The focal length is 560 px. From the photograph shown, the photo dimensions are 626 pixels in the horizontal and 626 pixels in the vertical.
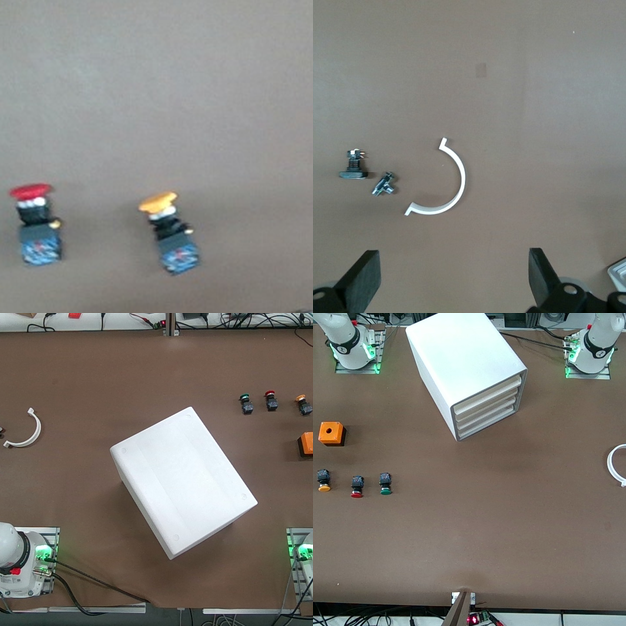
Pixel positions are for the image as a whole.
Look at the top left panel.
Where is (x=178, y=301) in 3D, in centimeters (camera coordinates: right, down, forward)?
(2.4, 15.6, 58.9)

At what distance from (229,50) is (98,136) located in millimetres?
162

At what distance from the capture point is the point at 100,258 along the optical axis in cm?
58.4

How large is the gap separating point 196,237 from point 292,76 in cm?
19.9

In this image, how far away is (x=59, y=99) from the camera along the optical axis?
57.4cm

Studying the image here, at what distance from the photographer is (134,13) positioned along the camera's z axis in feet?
1.880

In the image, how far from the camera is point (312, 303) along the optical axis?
0.597m

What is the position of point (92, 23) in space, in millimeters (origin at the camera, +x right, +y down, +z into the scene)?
(-63, -132, 572)

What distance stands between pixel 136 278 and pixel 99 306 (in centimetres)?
5.0

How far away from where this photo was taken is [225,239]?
1.931 feet

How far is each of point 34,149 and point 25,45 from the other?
10.3cm

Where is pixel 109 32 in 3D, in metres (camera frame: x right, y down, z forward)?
(-0.046, -0.124, 0.573)

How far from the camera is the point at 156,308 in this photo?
0.589 m

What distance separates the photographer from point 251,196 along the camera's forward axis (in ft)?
1.928

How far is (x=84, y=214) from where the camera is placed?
22.87 inches

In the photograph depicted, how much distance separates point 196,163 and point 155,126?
5.8 cm

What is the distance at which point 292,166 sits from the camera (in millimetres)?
588

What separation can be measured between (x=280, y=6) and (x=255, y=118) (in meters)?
0.118
